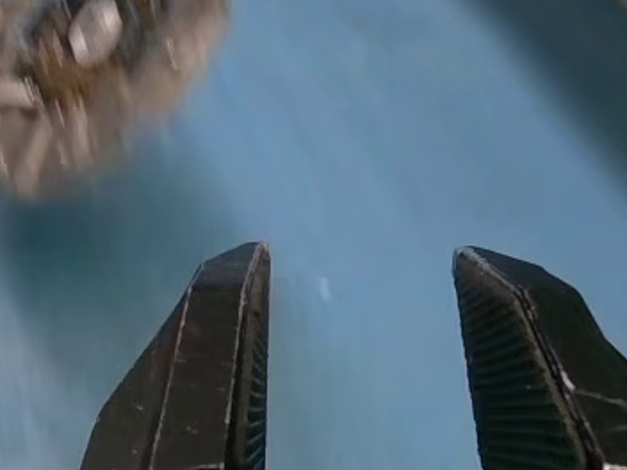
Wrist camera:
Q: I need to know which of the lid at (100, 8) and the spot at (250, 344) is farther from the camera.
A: The lid at (100, 8).
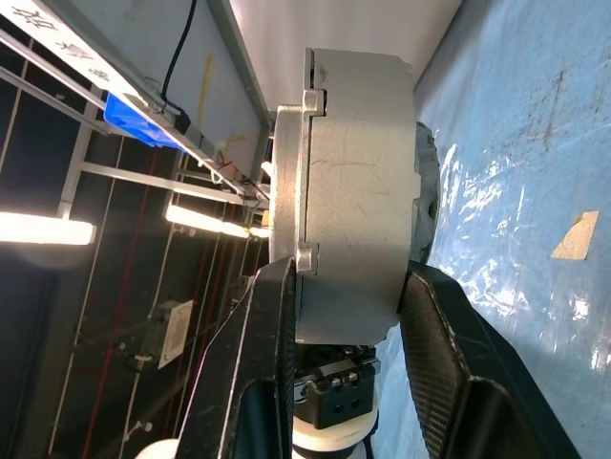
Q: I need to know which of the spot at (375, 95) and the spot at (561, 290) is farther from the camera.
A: The spot at (561, 290).
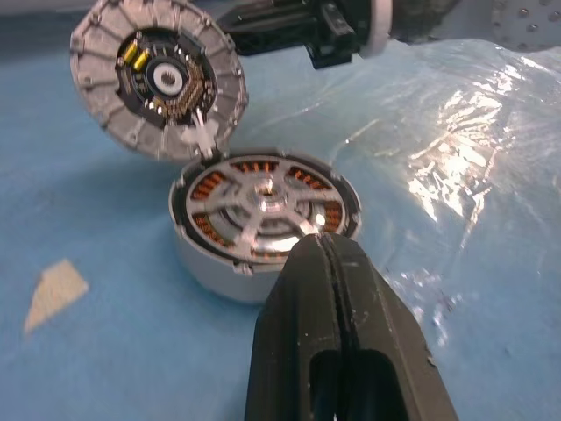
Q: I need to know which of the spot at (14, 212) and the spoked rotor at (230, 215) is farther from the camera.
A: The spot at (14, 212).
